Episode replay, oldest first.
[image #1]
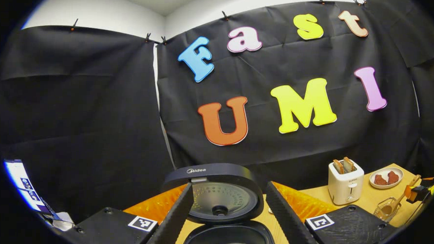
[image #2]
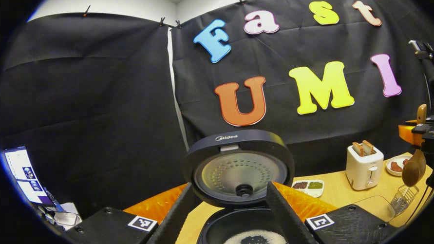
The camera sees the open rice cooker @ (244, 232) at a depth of 293 millimetres.
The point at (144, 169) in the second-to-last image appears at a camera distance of 838 millimetres.
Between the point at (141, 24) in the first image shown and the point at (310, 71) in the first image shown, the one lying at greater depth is the point at (141, 24) in the first image shown.
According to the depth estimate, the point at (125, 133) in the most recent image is 731 millimetres from the camera.
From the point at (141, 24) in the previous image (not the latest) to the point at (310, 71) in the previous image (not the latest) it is 1856 millimetres.
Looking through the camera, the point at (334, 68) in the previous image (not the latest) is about 613 millimetres away.
